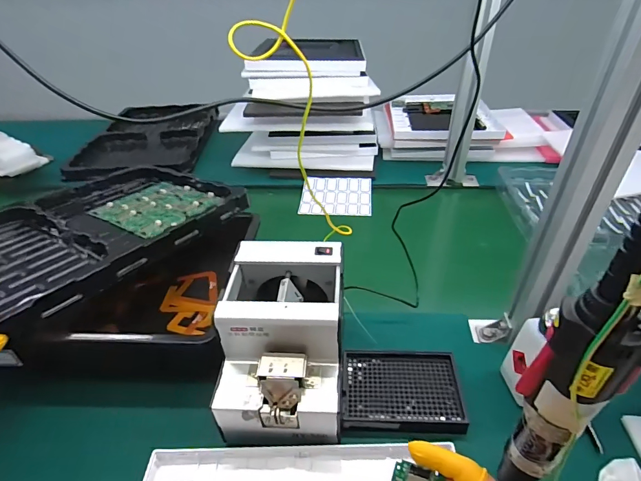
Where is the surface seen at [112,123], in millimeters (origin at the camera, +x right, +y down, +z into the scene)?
(-603, -340, 1120)

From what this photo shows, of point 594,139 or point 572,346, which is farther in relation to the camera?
point 594,139

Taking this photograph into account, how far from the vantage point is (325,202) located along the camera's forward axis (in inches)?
31.57

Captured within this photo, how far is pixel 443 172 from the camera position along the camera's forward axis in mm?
830

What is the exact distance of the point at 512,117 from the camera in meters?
1.03

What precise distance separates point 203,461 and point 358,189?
0.59 metres

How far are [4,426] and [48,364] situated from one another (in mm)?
74

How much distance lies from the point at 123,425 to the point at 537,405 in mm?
511

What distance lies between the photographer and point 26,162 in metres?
0.87

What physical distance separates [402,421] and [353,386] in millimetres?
68

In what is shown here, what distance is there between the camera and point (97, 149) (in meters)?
1.02

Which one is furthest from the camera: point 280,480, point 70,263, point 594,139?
point 70,263

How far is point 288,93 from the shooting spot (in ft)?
2.63

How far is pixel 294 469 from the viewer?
382 millimetres

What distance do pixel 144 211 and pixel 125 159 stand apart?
0.46 m

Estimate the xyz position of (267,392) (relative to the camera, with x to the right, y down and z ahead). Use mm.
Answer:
(-51, 146, 367)

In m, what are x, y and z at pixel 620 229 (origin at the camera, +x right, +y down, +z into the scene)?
(0.535, -0.019, 0.659)

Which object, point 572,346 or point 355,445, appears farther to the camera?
point 355,445

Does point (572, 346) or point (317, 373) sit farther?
point (317, 373)

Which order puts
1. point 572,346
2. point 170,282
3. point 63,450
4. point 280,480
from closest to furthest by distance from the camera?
point 572,346, point 280,480, point 63,450, point 170,282

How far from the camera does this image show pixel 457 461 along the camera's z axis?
283mm

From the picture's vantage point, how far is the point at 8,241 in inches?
22.69

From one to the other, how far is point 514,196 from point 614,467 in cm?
49.8
